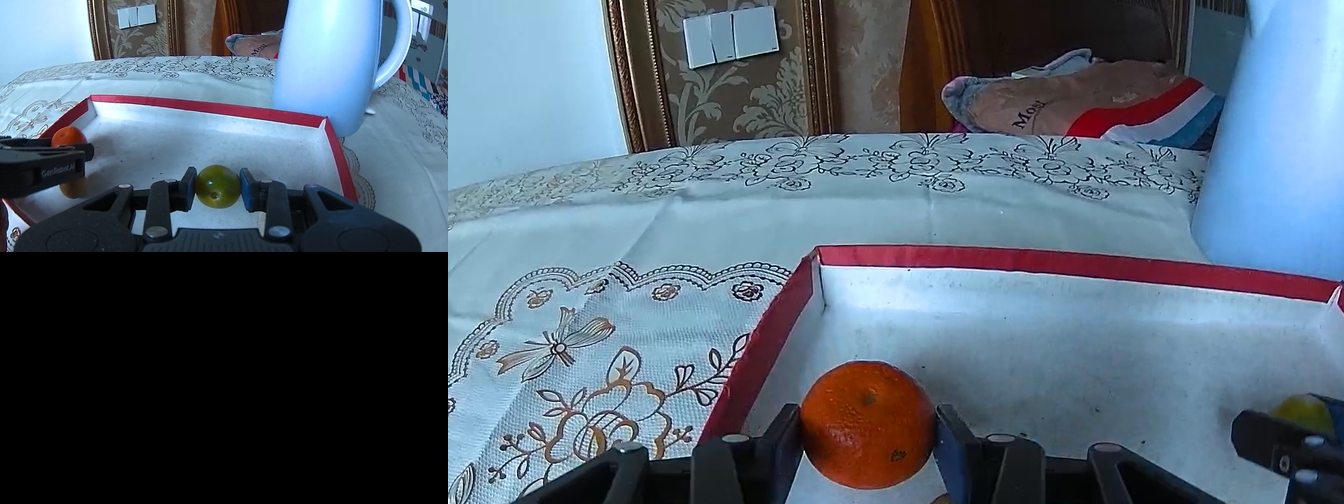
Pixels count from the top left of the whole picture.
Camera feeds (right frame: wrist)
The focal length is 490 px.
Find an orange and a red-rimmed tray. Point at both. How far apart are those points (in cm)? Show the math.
Orange: at (870, 424), depth ≈ 13.4 cm
Red-rimmed tray: at (1068, 260), depth ≈ 22.0 cm
Difference across the image ≈ 11.0 cm
Depth difference = 22.0 - 13.4 = 8.6 cm
Distance = √(difference across the image² + depth difference²) = √(11.0² + 8.6²) = 14.0 cm
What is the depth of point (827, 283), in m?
0.238
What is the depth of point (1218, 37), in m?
2.334
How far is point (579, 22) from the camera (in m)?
0.586
